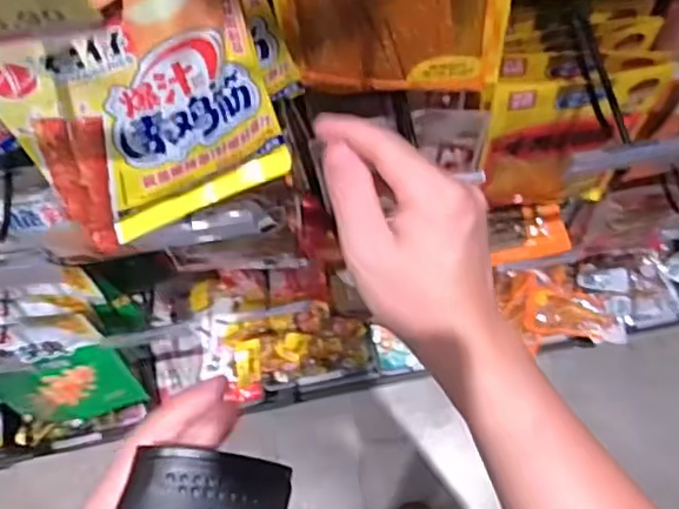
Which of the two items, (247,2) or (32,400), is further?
(32,400)

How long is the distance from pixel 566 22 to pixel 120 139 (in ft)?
1.419

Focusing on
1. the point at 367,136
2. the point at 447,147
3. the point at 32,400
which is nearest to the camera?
the point at 367,136

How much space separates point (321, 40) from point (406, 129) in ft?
0.362

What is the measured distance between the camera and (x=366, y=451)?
146.3 cm

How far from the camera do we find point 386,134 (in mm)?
368

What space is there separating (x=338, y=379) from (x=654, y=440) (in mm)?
838

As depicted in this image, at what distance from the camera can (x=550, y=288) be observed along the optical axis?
4.374 ft

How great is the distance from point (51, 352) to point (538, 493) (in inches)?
31.84

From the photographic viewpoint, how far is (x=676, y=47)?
2.135ft

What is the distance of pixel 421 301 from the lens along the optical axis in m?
0.358

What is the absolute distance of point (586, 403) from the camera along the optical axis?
5.650 feet

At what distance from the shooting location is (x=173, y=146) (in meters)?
0.489

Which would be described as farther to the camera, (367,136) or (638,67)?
(638,67)

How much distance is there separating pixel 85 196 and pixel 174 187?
6.1cm

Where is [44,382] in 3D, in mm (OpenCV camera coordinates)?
(-423, 182, 1052)

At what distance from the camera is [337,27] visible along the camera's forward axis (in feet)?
1.654

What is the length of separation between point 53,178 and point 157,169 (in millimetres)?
67

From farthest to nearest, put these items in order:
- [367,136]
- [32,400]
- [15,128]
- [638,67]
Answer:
1. [32,400]
2. [638,67]
3. [15,128]
4. [367,136]

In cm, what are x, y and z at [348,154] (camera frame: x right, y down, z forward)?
(0.6, -5.5, 37.9)

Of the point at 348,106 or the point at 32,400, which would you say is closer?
the point at 348,106

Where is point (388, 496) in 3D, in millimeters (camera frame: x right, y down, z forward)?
(103, 484, 1430)

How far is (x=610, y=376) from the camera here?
1.672 metres
